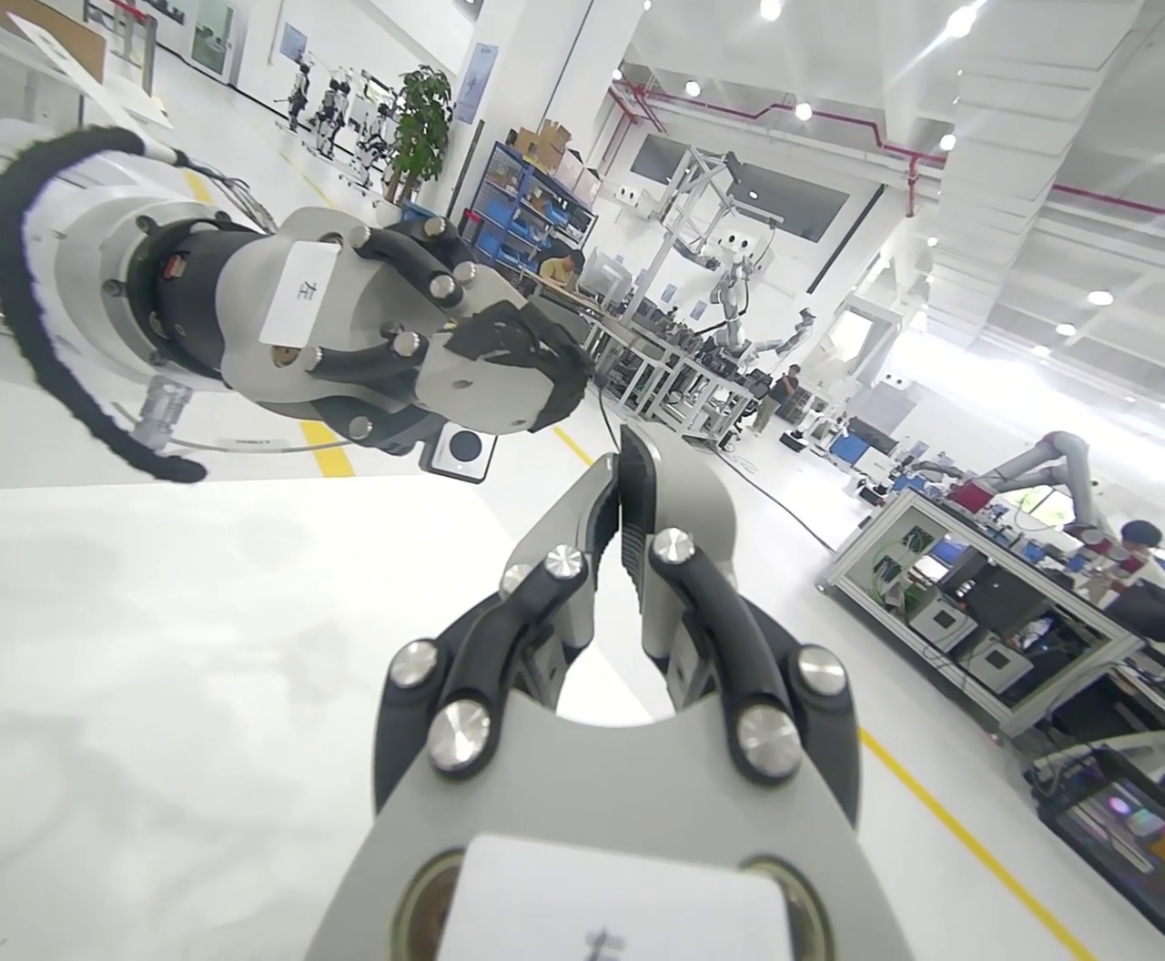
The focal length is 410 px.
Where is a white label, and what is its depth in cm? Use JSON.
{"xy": [309, 265], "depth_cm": 13.6}
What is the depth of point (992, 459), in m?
5.190
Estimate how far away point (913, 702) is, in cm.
213.9
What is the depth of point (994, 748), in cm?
212.9
